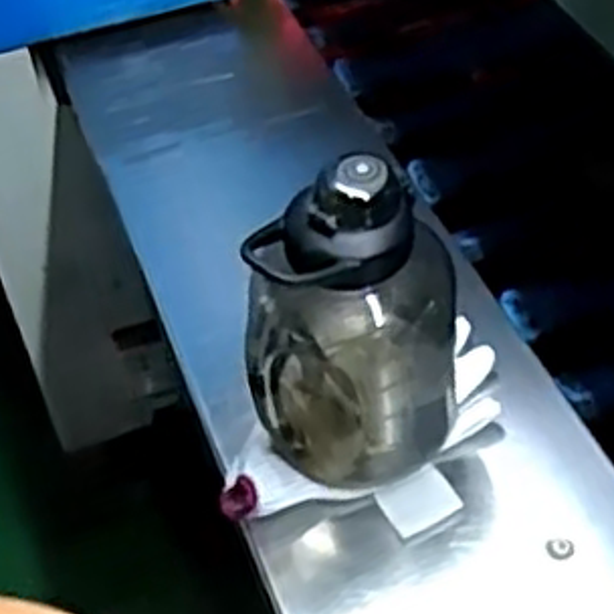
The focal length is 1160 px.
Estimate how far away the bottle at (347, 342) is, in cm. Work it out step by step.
Edges: (345, 154), (356, 490)
Physical span: about 21.1 cm
Span in the image = sqrt((356 - 345)^2 + (490 - 154)^2) = 336 px
Depth = focal length * physical span / span in the image = 1160 * 21.1 / 336 = 72.8 cm
